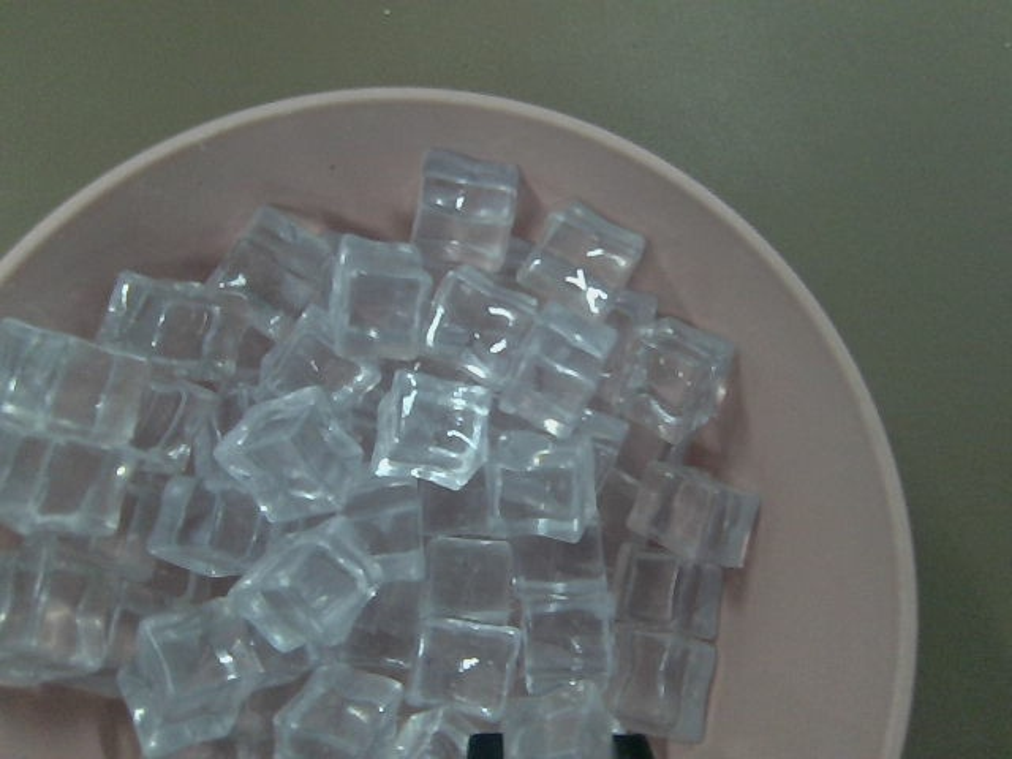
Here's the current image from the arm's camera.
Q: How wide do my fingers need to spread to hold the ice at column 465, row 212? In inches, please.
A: I'd say 0.9 in.
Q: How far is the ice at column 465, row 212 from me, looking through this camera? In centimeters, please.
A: It's 18.1 cm away.
